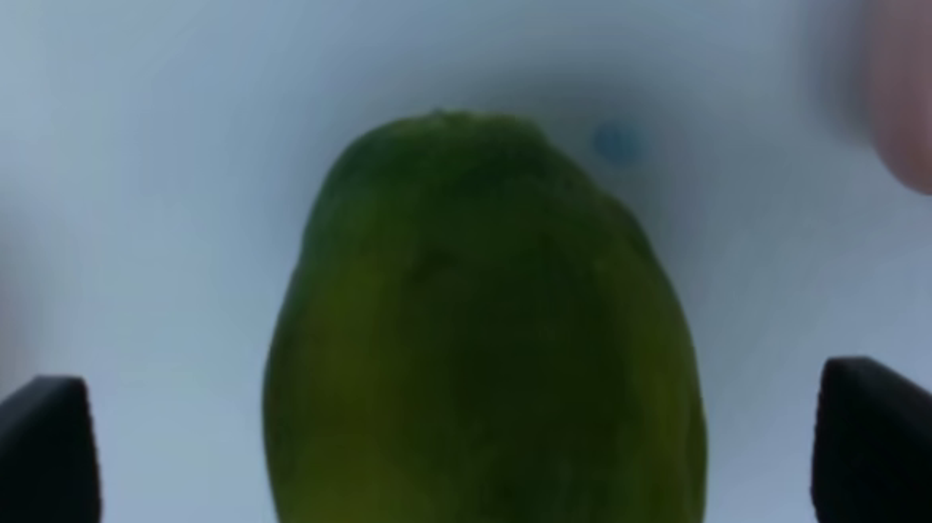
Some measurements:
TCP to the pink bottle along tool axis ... 4.8 centimetres
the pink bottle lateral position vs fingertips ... 7.1 centimetres right
